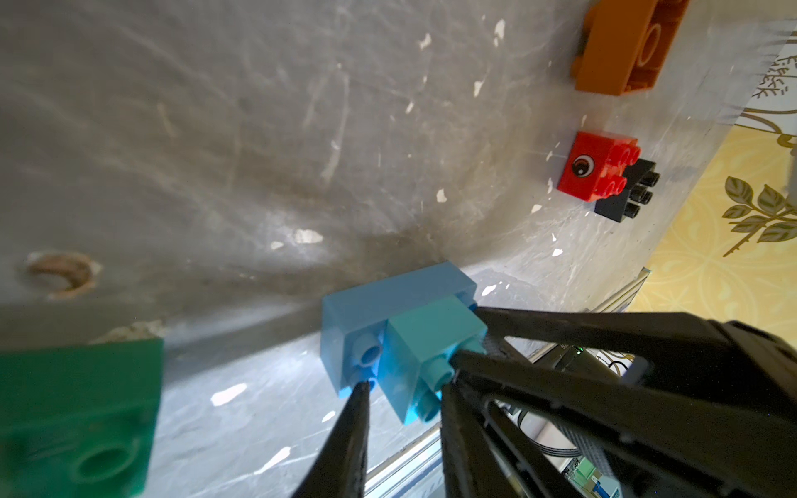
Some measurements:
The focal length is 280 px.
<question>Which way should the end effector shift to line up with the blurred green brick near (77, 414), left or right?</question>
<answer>left</answer>
